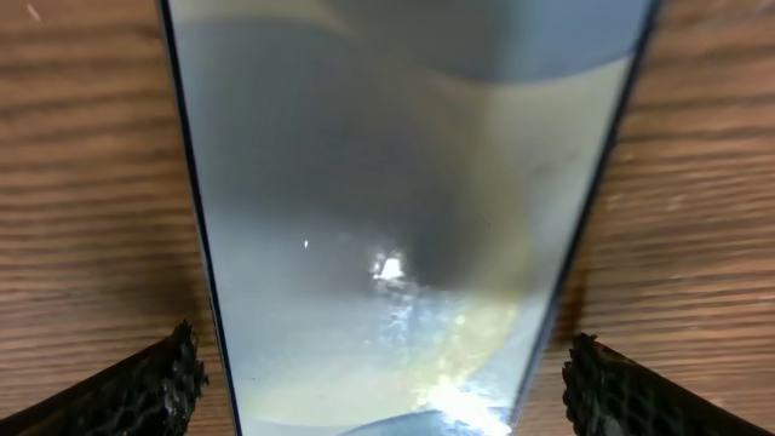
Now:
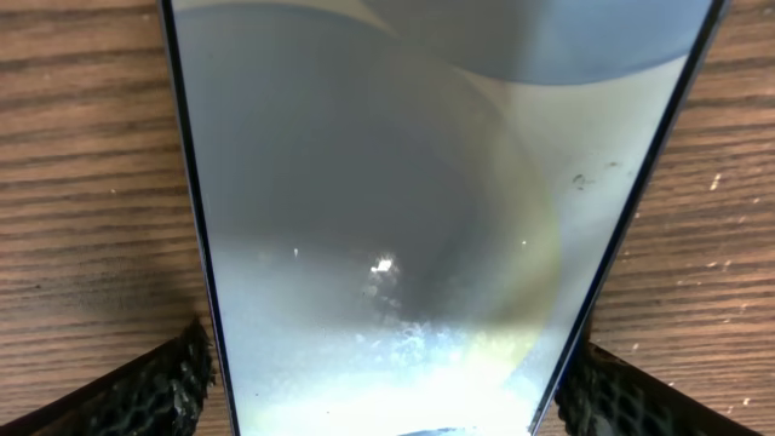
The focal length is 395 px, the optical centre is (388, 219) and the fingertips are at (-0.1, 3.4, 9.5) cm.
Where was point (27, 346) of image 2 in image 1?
[58, 349]
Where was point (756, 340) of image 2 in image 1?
[719, 346]
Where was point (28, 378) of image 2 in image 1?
[59, 378]
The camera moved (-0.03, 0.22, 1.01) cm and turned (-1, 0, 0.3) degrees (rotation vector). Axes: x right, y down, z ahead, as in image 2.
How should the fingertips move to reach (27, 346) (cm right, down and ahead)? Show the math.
Match in image 1: (58, 349)
Lens distortion: small
With the camera's turn undone = (58, 349) rotated by (1, 0, -0.3) degrees = (61, 343)
Parallax in x = 61 - 27 = 34 px
Pixels from centre = 61 - 388 = -327 px
Depth = (focal length * move right - pixels from centre * move ahead) / parallax = (395 * (-0.03) - (-327) * 1.01) / 34 = (-11.85 - (-330.27)) / 34 = 318.42 / 34 = 9.4 cm
Right of the camera ~ -8.7 cm
Down from the camera ~ 3.1 cm
Offset = (right, down, depth) - fingertips = (-8.7, 3.1, 9.4) - (-0.1, 3.4, 9.5) = (-8.6, -0.3, -0.1) cm
Would the fingertips close on that exact spot? no
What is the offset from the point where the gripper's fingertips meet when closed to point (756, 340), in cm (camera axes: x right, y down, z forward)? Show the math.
Match in image 1: (719, 346)
Lens distortion: small
With the camera's turn undone = (719, 346) rotated by (1, 0, -0.3) degrees = (718, 337)
Parallax in x = 718 - 756 = -38 px
Pixels from centre = 718 - 388 = 330 px
Depth = (focal length * move right - pixels from centre * move ahead) / parallax = (395 * (-0.03) - 330 * 1.01) / (-38) = (-11.85 - 333.3) / (-38) = -345.15 / (-38) = 9.1 cm
Right of the camera = (x - centre x) * depth / focal length = (756 - 388) * 9.1 / 395 = 8.5 cm
Down from the camera = (y - centre y) * depth / focal length = (340 - 219) * 9.1 / 395 = 2.8 cm
Offset = (right, down, depth) - fingertips = (8.5, 2.8, 9.1) - (-0.1, 3.4, 9.5) = (8.6, -0.6, -0.4) cm
Would the fingertips close on that exact spot? no
